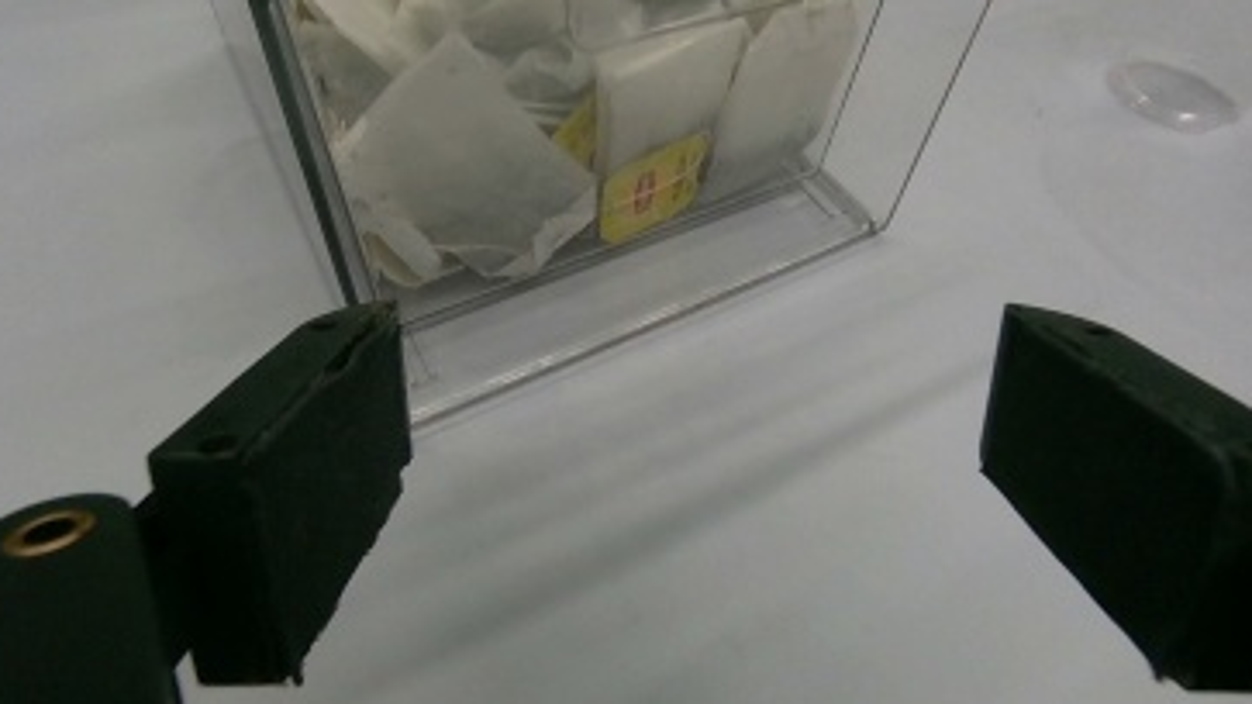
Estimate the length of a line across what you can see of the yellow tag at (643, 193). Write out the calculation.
True size: about 3.1 cm
Endpoints: (602, 214), (701, 165)
Apparent size = sqrt((701 - 602)^2 + (214 - 165)^2) = 110 px
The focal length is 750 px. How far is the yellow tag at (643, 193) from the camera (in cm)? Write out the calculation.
Depth = focal length * true size / apparent size = 750 * 3.1 / 110 = 21.1 cm
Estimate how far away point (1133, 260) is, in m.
0.234
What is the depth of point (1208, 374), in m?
0.206
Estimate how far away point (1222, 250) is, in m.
0.239
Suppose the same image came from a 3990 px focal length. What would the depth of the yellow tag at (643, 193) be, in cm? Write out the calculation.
Depth = focal length * true size / apparent size = 3990 * 3.1 / 110 = 112.4 cm
